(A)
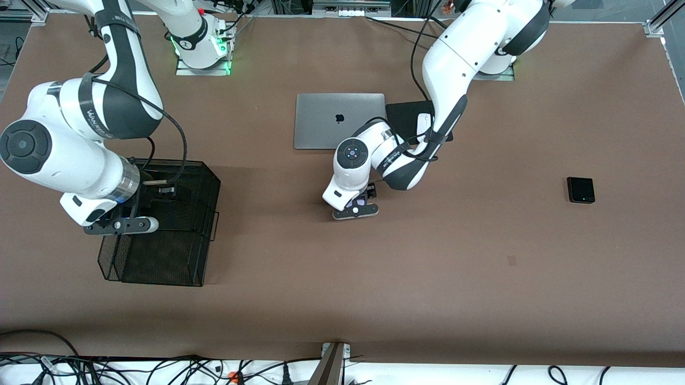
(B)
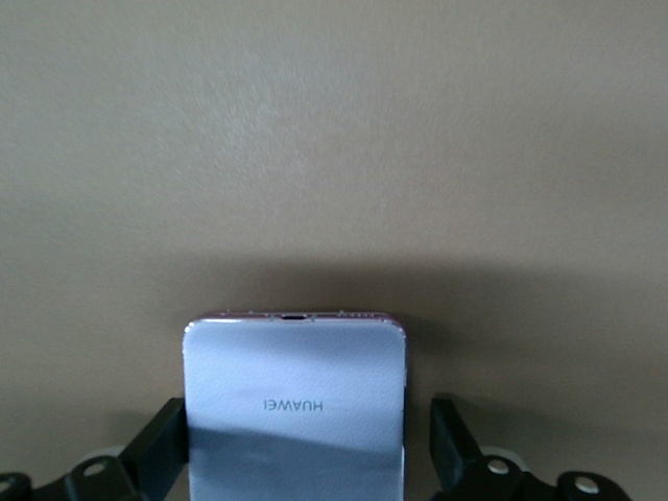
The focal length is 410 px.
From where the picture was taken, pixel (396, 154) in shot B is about 0.140 m away.
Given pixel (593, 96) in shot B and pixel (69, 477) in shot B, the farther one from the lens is pixel (593, 96) in shot B.
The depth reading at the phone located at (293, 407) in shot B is 0.134 m.
